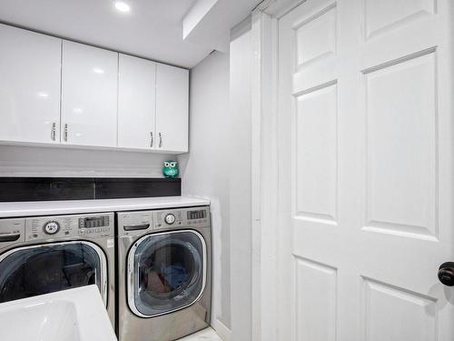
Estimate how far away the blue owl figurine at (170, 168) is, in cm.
273.2
